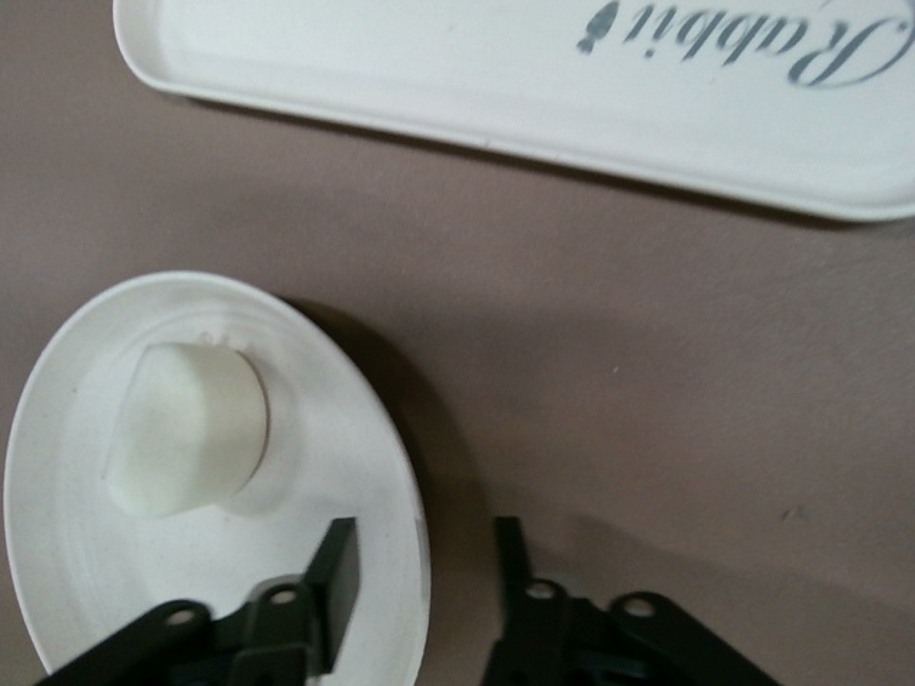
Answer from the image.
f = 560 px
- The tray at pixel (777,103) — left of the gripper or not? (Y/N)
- N.
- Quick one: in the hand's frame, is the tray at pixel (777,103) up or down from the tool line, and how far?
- The up/down offset of the tray at pixel (777,103) from the tool axis, in gripper coordinates, is 129 mm up.
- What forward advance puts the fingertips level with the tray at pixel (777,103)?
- To be level with the tray at pixel (777,103), the gripper must still advance 7 mm.
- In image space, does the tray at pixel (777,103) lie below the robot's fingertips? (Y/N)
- N.
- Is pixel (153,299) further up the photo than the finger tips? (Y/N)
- Y.
